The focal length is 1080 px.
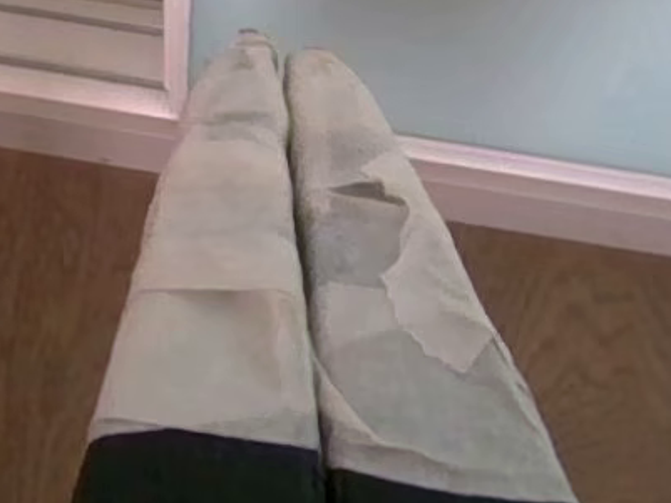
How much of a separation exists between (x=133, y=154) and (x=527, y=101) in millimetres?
270

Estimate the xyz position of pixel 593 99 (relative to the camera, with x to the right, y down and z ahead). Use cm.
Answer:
(14.8, -9.1, 65.5)

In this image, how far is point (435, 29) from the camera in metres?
0.60

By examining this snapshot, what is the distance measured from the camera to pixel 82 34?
0.71 meters

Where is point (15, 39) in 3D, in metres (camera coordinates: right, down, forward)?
(-0.216, -0.143, 0.699)

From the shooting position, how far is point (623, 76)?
62.9cm

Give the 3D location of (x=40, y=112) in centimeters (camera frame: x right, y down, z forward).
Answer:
(-20.0, -9.4, 70.8)

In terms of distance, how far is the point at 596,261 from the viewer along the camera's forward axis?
828 mm

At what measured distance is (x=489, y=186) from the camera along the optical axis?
75.6 cm

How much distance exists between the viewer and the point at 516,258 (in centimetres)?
81.8

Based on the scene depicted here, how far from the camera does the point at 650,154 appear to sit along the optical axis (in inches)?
28.11

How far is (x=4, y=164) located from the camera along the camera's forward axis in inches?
29.20

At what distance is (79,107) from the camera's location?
701mm
